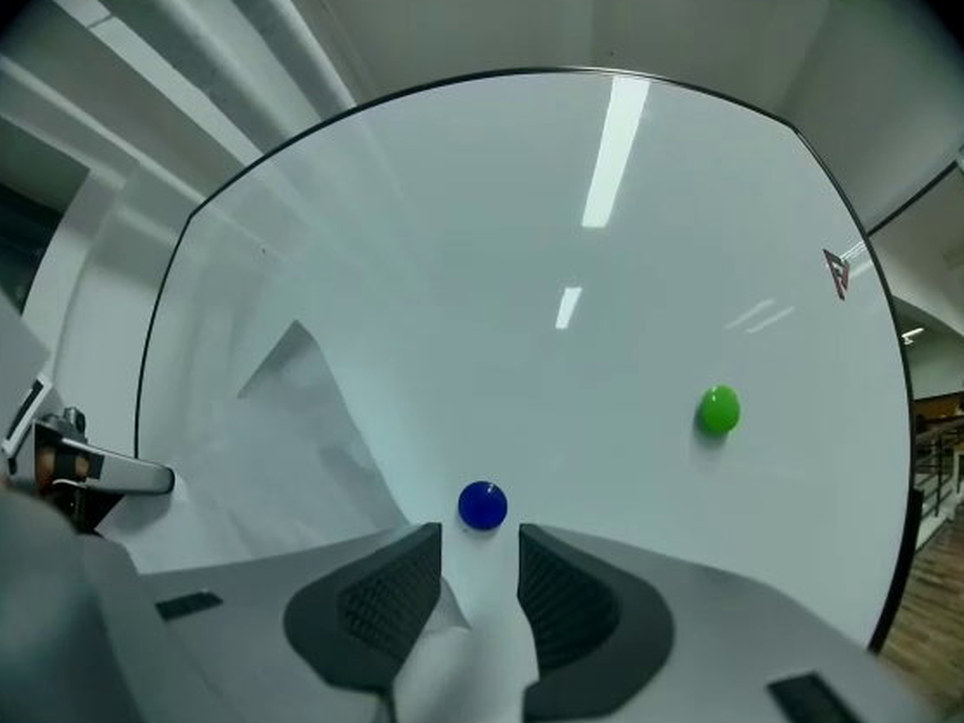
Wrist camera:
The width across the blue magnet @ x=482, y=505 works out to 1.1 inches.
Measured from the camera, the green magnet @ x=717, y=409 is 5.1 inches away.
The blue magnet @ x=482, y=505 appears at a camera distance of 5.9 inches.
